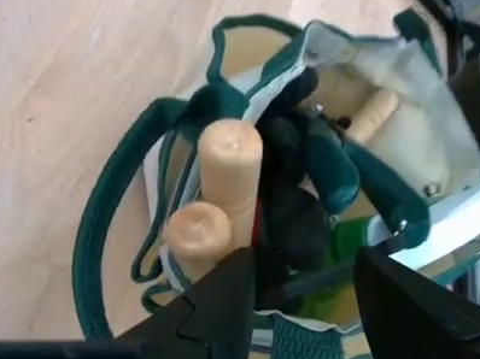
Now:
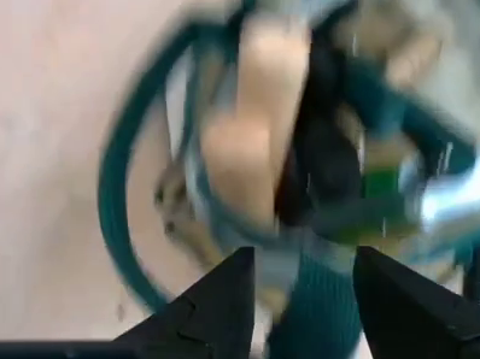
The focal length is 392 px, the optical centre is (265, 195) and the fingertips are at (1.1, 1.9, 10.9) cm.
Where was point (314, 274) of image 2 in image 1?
[291, 332]
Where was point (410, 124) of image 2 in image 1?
[371, 188]
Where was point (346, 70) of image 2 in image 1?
[308, 141]
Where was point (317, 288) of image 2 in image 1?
[296, 344]
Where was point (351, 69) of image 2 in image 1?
[312, 140]
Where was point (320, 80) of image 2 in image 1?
[284, 150]
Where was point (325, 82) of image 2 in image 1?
[289, 152]
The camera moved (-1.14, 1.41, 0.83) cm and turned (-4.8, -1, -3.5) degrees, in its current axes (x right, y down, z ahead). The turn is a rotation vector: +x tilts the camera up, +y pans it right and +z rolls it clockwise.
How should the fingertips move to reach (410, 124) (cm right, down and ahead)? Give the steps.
Match in image 1: (371, 188)
Lens distortion: small
Without the rotation = (371, 188) rotated by (4.8, 1, 3.5) degrees = (380, 162)
Shift in y = 162 − 124 = 38 px
Pixels from centre = 162 − 195 = -33 px
Depth = (focal length × move down − pixels from centre × move ahead) ÷ shift = (392 × 1.41 − (-33) × 0.83) ÷ 38 = (552.72 − (-27.39)) ÷ 38 = 580.11 ÷ 38 = 15.3 cm
Right of the camera = (x − centre x) × depth ÷ focal length = (410 − 265) × 15.3 ÷ 392 = 5.7 cm
Down from the camera = (y − centre y) × depth ÷ focal length = (124 − 195) × 15.3 ÷ 392 = -2.8 cm
From the fingertips = (right, down, depth) − fingertips = (5.7, -2.8, 15.3) − (1.1, 1.9, 10.9) = (4.6, -4.7, 4.4) cm
Between the fingers? no
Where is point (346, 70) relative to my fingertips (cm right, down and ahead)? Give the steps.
Match in image 1: (308, 141)
Lens distortion: small
Without the rotation = (308, 141) rotated by (4.8, 1, 3.5) degrees = (320, 110)
Shift in y = 110 − 70 = 40 px
Pixels from centre = 110 − 195 = -85 px
Depth = (focal length × move down − pixels from centre × move ahead) ÷ shift = (392 × 1.41 − (-85) × 0.83) ÷ 40 = (552.72 − (-70.55)) ÷ 40 = 623.27 ÷ 40 = 15.6 cm
Right of the camera = (x − centre x) × depth ÷ focal length = (346 − 265) × 15.6 ÷ 392 = 3.2 cm
Down from the camera = (y − centre y) × depth ÷ focal length = (70 − 195) × 15.6 ÷ 392 = -5.0 cm
From the fingertips = (right, down, depth) − fingertips = (3.2, -5.0, 15.6) − (1.1, 1.9, 10.9) = (2.1, -6.9, 4.7) cm
Between the fingers? no
